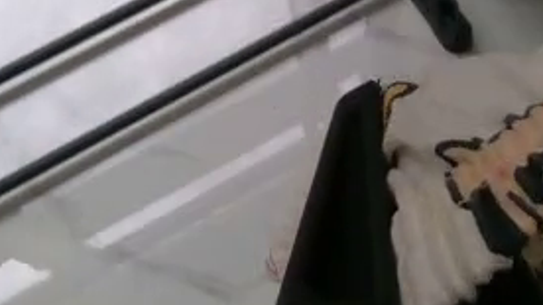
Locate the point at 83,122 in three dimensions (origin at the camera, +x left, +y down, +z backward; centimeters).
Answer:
(24.5, -4.0, -86.5)

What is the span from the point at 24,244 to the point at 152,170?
0.177m

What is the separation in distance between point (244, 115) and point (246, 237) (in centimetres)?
16.1

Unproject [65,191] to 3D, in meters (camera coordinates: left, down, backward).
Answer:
(0.258, 0.048, -0.837)

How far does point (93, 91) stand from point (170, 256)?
25.1cm

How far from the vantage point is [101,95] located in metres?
0.874

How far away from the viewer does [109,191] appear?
83.1cm

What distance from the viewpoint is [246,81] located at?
862 millimetres

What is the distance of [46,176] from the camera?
84.6 centimetres

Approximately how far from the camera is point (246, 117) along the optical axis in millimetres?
846

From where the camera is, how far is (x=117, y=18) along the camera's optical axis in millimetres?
880

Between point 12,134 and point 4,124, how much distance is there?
0.063 ft

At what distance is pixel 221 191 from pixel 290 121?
12.8 cm

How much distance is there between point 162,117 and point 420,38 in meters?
0.364

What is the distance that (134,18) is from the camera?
0.904 metres

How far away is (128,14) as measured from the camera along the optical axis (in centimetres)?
88.4

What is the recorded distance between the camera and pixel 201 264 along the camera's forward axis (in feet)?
2.597

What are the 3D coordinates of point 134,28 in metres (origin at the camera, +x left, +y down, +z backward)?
(0.188, -0.174, -0.899)
